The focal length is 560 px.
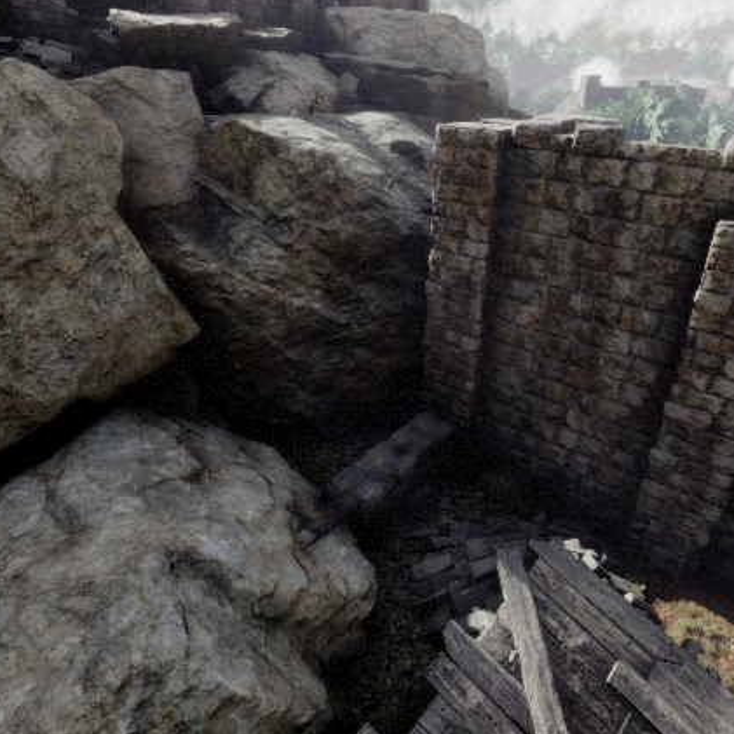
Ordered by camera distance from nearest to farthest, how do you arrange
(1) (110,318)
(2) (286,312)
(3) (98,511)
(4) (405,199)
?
(3) (98,511)
(1) (110,318)
(2) (286,312)
(4) (405,199)

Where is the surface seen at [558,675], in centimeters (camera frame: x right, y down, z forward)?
(256, 406, 732)

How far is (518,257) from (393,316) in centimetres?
354

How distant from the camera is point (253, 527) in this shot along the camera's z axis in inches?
351

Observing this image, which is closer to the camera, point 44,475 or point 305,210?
point 44,475

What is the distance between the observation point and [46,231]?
10504 millimetres

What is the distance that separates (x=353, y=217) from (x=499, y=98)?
560 inches

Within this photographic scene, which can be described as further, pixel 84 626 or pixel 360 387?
pixel 360 387

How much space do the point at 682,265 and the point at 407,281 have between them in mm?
6067

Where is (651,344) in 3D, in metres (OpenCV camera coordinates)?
(4.97, -0.40, 9.23)

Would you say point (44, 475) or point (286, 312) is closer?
point (44, 475)

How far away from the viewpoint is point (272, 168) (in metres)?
12.5

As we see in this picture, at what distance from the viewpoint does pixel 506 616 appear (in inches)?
304

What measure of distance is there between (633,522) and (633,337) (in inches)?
143

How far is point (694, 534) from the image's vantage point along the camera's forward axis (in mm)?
9593

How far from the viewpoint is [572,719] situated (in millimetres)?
7030

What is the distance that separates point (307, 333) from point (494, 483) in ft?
17.4

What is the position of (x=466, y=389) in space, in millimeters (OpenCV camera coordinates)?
(2174, 465, 11808)

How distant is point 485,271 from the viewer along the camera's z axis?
414 inches

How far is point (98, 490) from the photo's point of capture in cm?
921

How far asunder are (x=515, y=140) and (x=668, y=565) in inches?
326

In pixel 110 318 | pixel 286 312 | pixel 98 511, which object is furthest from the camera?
pixel 286 312

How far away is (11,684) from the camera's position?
651cm
